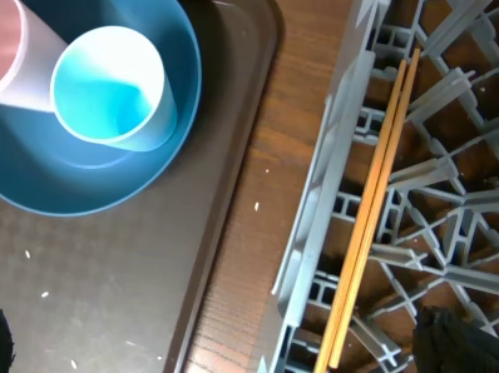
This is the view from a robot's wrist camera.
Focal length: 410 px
- The glossy blue plate @ (x=58, y=175) doesn't move. Which way, right or left, does the chopstick @ (x=400, y=115) need to travel in the image to reach it?
= left
- Down or up — which way should the gripper shift in the frame to retreat from the chopstick @ (x=400, y=115)?
= down
- keeping the gripper still, which horizontal direction in the frame should the brown tray @ (x=119, y=264) go to line up with it?
= right
